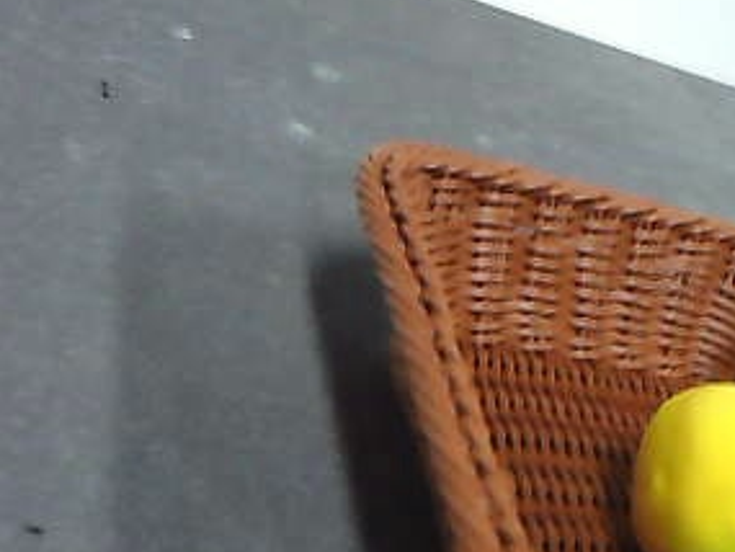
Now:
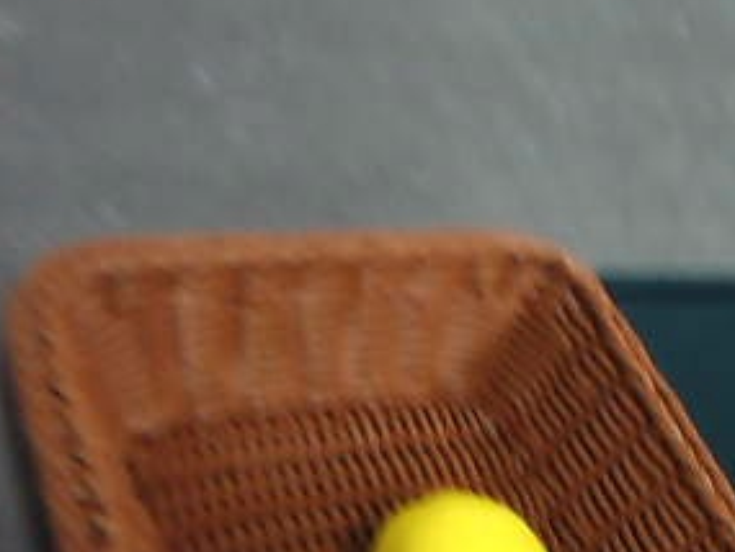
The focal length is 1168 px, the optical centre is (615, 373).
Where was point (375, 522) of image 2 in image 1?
[633, 447]
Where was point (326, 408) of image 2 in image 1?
[589, 361]
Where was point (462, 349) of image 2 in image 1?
[715, 339]
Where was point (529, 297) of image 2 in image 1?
out of view
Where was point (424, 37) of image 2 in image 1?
[667, 156]
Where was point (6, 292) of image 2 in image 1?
[316, 233]
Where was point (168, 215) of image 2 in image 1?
hidden
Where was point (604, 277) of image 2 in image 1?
out of view
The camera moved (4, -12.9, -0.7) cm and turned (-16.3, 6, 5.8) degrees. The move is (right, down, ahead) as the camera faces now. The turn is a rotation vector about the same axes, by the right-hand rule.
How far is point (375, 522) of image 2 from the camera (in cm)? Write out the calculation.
Same point in image 1: (633, 447)
Lens distortion: small
With the camera's turn undone = (633, 447) rotated by (16.3, -6, -5.8) degrees = (499, 114)
Shift in y = 114 - 522 = -408 px
Pixels from centre = 114 - 373 = -259 px
Depth = (focal length × move down - pixels from centre × move ahead) / shift = (1168 × (-12.9) - (-259) × (-0.7)) / (-408) = (-15067.2 - 181.3) / (-408) = -15248.5 / (-408) = 37.4 cm
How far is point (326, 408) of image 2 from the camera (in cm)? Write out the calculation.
Same point in image 1: (589, 361)
Lens distortion: small
With the camera's turn undone = (589, 361) rotated by (16.3, -6, -5.8) degrees = (443, 27)
Shift in y = 27 - 408 = -381 px
Pixels from centre = 27 - 373 = -346 px
Depth = (focal length × move down - pixels from centre × move ahead) / shift = (1168 × (-12.9) - (-346) × (-0.7)) / (-381) = (-15067.2 - 242.2) / (-381) = -15309.4 / (-381) = 40.2 cm
